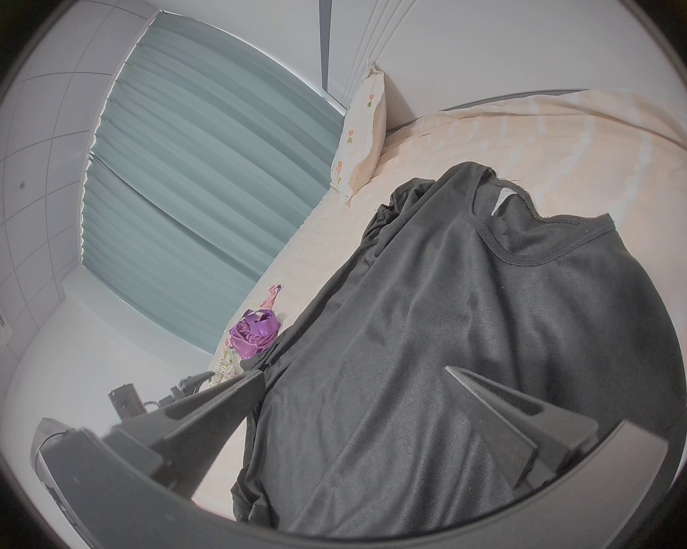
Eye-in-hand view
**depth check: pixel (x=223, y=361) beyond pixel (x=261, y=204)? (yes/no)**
no

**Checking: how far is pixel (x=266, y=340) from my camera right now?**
about 0.43m

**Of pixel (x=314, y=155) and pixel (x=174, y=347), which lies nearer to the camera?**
pixel (x=314, y=155)

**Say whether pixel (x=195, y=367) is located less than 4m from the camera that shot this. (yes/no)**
yes

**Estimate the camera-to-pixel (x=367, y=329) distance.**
about 0.21m

